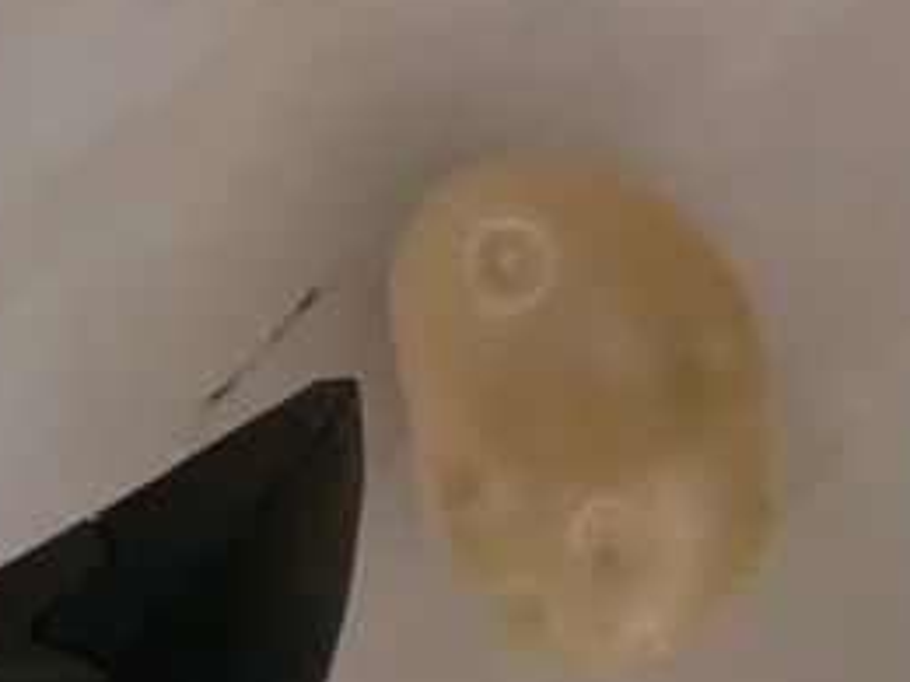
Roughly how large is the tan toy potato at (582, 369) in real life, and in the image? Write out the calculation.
True size ≈ 5.6 cm
Edges: (544, 156), (636, 662)
Size in the image = √((636 − 544)² + (662 − 156)²) = 514 px
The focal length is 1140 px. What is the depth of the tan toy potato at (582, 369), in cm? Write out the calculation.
Depth = focal length × true size ÷ size in the image = 1140 × 5.6 ÷ 514 = 12.4 cm
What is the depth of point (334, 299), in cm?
14.5
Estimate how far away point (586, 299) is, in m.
0.119
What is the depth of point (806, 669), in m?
0.158
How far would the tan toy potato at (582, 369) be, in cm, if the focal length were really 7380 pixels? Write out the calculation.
Depth = focal length × true size ÷ size in the image = 7380 × 5.6 ÷ 514 = 80.4 cm
